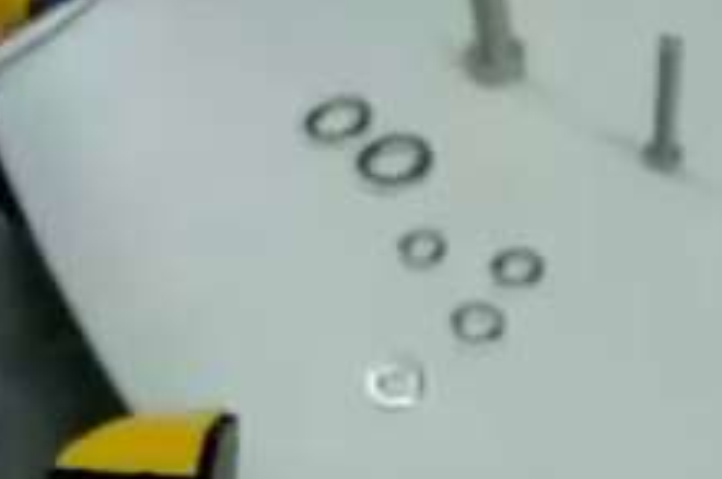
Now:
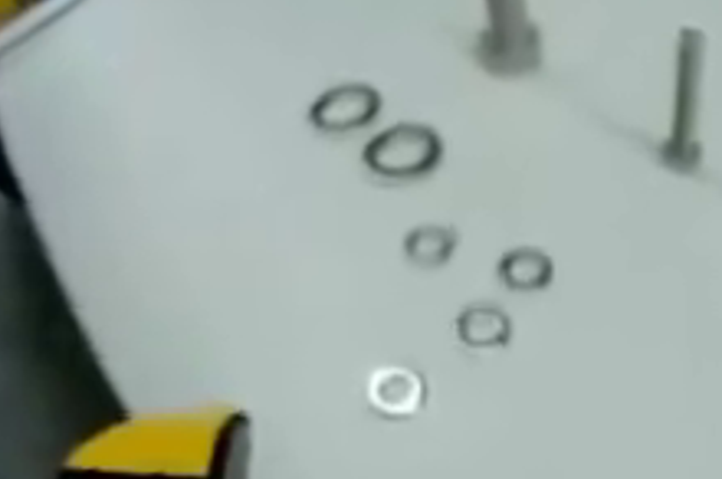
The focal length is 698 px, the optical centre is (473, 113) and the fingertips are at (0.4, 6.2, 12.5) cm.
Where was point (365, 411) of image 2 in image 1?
[364, 405]
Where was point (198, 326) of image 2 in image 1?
[196, 332]
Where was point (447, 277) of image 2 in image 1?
[441, 276]
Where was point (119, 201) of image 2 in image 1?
[117, 214]
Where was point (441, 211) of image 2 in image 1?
[433, 216]
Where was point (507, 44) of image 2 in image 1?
[492, 56]
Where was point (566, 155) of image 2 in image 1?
[553, 161]
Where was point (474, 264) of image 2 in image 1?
[466, 264]
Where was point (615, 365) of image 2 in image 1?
[606, 357]
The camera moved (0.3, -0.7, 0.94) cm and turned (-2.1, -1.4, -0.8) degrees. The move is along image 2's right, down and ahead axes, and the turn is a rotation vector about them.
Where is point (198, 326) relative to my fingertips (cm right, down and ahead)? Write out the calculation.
Match in image 1: (196, 332)
Lens distortion: large, but it has little effect on this depth
Without the rotation = (196, 332) rotated by (2.1, 1.4, 0.8) degrees = (216, 299)
Shift in y = 299 - 326 = -27 px
Pixels from centre = 299 - 113 = 186 px
Depth = (focal length × move down - pixels from centre × move ahead) / shift = (698 × (-0.7) - 186 × 0.94) / (-27) = (-488.6 - 174.84) / (-27) = -663.44 / (-27) = 24.6 cm
Right of the camera ≈ -10.6 cm
Down from the camera ≈ 8.2 cm
From the fingertips = (right, down, depth) - fingertips = (-10.6, 8.2, 24.6) - (0.4, 6.2, 12.5) = (-11.0, 2.0, 12.1) cm
Between the fingers? no
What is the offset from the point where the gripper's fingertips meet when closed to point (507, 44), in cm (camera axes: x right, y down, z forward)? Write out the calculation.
Match in image 1: (492, 56)
Lens distortion: too large to triangulate
Depth by eye ≈ 33.1 cm
Right of the camera = (x - centre x) × depth / focal length = (507 - 473) × 33.1 / 698 = 1.6 cm
Down from the camera = (y - centre y) × depth / focal length = (44 - 113) × 33.1 / 698 = -3.3 cm
From the fingertips = (right, down, depth) - fingertips = (1.6, -3.3, 33.1) - (0.4, 6.2, 12.5) = (1.2, -9.5, 20.6) cm
Between the fingers? no
